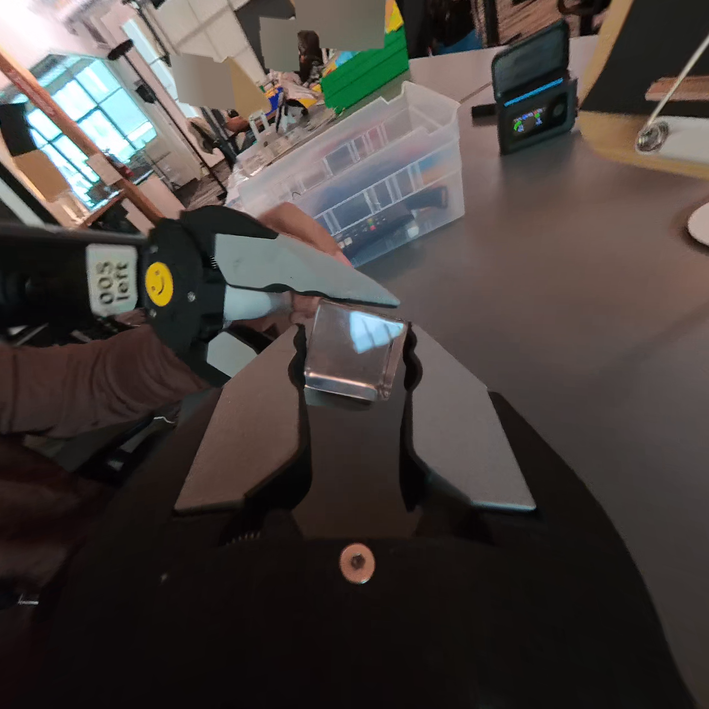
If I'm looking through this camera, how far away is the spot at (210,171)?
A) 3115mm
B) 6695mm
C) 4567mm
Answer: C) 4567mm
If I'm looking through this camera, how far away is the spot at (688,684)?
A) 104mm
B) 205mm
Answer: A) 104mm
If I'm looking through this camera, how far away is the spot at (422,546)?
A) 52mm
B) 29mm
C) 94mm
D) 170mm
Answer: A) 52mm
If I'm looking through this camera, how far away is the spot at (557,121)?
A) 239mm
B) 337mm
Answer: B) 337mm
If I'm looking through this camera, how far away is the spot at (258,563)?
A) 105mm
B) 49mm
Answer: B) 49mm
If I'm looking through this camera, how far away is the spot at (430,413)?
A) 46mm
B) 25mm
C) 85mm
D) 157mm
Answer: C) 85mm
